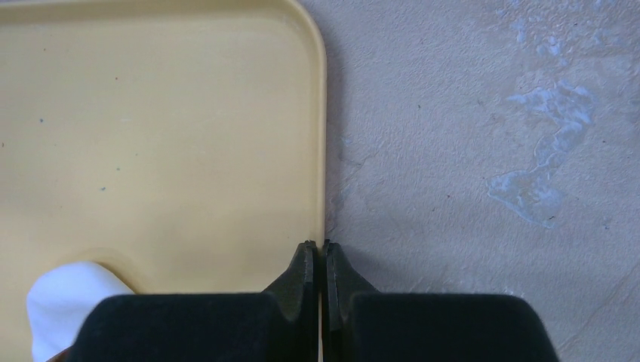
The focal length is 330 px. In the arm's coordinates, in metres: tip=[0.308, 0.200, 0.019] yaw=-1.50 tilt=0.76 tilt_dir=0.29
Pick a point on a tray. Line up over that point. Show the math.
Tray: pixel (163, 99)
Going straight down, the gripper lands at: (324, 240)
Gap right in the image: about -0.078 m
Gap up in the image: about 0.067 m
Image right, in the arm's axes = (cos(yaw), sin(yaw)) = (cos(-1.50), sin(-1.50)) = (0.071, -0.997)
Image up, in the arm's axes = (-sin(yaw), cos(yaw)) = (0.997, 0.071)
Move = gap right * image right + gap up * image up = -0.078 * (0.071, -0.997) + 0.067 * (0.997, 0.071) = (0.061, 0.083) m
Goal = tip + move = (0.308, 0.200) + (0.061, 0.083) = (0.369, 0.283) m
Distance to move = sqrt(0.061^2 + 0.083^2) = 0.103 m
Lined up before the move (within 0.02 m)? 0.103 >= 0.02, so no
